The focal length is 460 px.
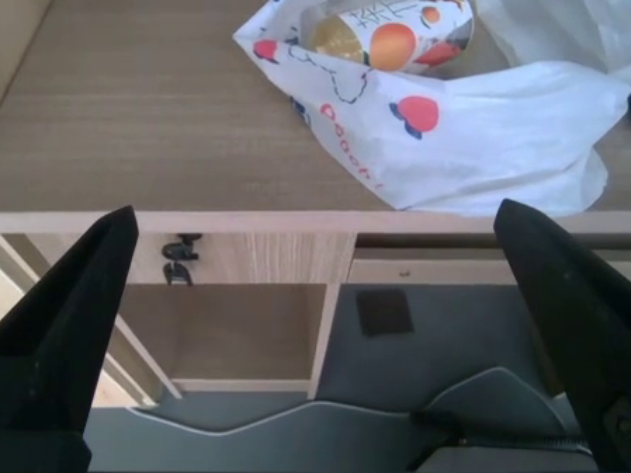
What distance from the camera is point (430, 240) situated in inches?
17.79

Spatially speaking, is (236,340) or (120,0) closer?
(120,0)

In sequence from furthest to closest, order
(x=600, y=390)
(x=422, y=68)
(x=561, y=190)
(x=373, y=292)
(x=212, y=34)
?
(x=373, y=292) > (x=212, y=34) > (x=422, y=68) > (x=561, y=190) > (x=600, y=390)

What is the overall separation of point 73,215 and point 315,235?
0.197 meters

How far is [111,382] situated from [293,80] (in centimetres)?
59.7

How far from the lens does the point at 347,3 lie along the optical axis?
39.2 centimetres

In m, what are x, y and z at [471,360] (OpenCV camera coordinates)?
(0.331, 0.266, 1.025)

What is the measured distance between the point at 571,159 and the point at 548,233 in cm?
24.4

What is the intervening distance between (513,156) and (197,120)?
25.1 cm

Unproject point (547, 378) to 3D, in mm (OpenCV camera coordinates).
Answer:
(482, 298, 1015)

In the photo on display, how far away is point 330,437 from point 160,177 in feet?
2.373

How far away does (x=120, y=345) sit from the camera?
69.7 centimetres

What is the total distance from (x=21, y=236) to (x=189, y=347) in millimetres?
507

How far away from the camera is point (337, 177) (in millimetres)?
371

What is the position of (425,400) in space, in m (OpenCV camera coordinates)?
(0.221, 0.337, 0.967)

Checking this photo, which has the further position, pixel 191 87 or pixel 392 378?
pixel 392 378

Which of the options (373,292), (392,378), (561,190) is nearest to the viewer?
(561,190)

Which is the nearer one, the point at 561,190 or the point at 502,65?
the point at 561,190

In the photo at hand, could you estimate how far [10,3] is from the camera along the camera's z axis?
0.412m

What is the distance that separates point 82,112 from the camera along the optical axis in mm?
395

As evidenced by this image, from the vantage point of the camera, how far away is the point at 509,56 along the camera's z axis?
0.436m

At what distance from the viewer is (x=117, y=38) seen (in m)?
0.457

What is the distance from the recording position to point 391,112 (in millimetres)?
303
